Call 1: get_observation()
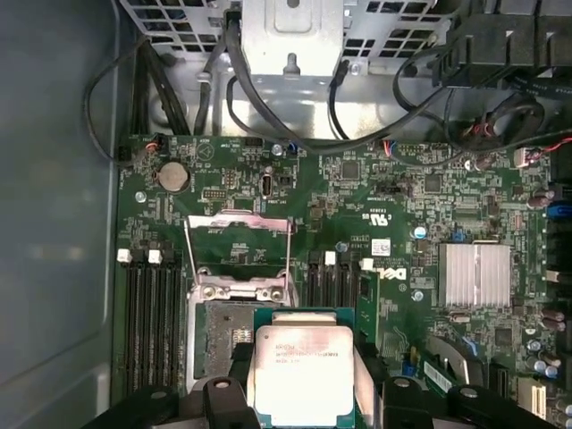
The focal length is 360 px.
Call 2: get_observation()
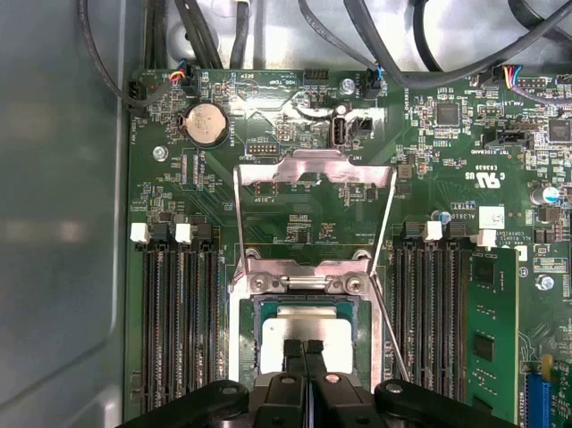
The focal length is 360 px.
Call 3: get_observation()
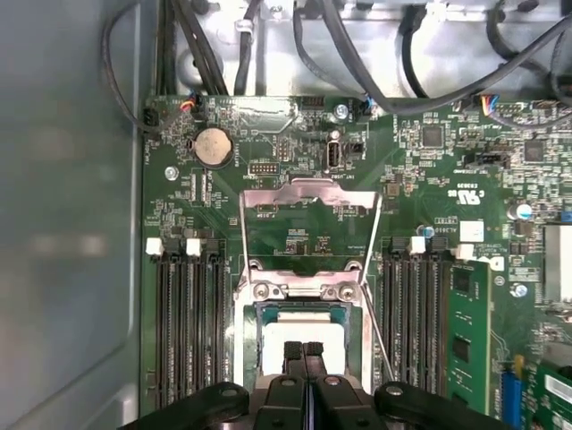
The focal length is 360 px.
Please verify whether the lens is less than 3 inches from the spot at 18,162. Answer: No.
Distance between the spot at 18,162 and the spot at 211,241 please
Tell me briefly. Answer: Roughly 3.7 inches.
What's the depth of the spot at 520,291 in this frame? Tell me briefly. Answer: Estimated at 7.7 inches.
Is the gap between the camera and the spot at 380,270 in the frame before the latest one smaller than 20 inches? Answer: Yes.
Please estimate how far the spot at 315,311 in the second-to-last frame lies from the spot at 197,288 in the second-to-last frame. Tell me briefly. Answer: About 2.3 inches, straight-line.
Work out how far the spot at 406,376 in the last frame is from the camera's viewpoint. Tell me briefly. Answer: Estimated at 7.6 inches.
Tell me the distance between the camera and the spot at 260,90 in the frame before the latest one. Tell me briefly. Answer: Close to 7.1 inches.
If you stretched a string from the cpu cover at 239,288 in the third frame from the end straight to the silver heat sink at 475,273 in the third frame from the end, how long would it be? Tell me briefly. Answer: Looks like 6.2 inches.
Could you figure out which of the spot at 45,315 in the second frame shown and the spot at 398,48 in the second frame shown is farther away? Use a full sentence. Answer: My answer is the spot at 398,48 in the second frame shown.
